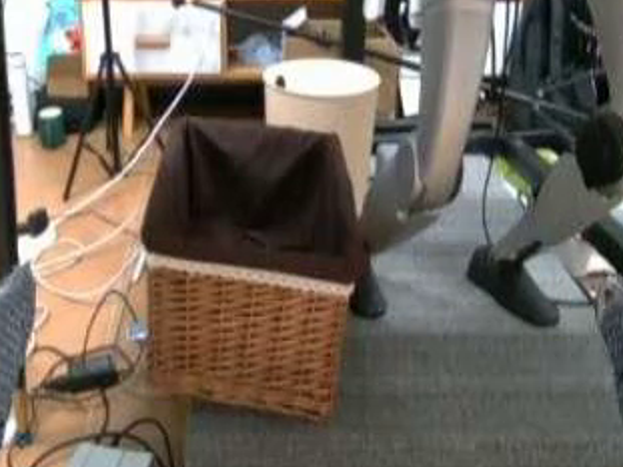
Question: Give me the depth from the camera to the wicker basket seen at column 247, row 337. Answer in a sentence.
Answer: The distance from the camera to the wicker basket seen at column 247, row 337 is 965 millimeters.

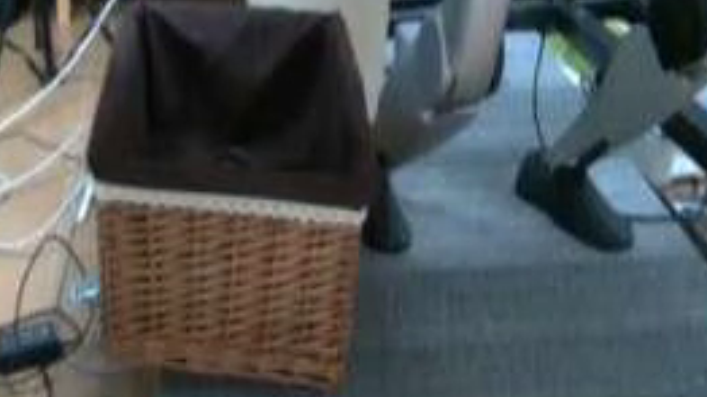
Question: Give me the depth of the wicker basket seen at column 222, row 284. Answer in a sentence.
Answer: The distance from the camera to the wicker basket seen at column 222, row 284 is 995 millimeters.

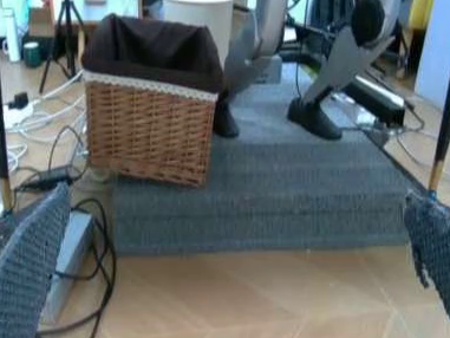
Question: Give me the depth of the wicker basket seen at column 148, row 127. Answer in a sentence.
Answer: The distance from the camera to the wicker basket seen at column 148, row 127 is 888 millimeters.

